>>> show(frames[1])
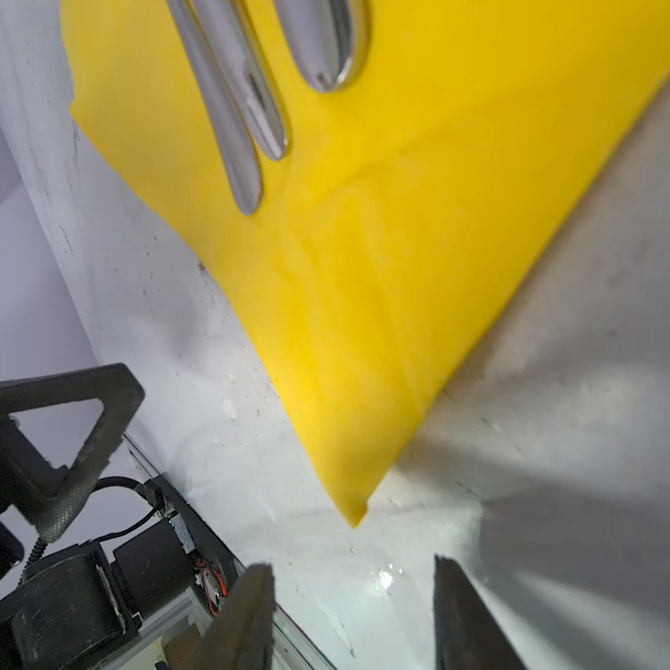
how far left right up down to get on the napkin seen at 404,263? Right by 0.4 inches, then up by 2.5 inches.
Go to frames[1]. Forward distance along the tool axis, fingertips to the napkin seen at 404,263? 0.4 inches.
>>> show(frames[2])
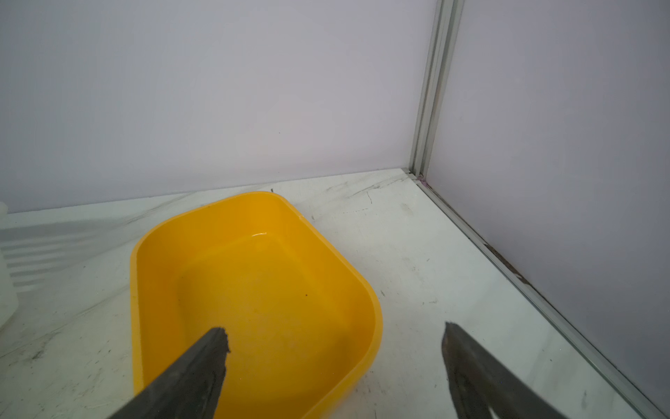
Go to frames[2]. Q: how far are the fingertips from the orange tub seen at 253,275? 8.3 inches.
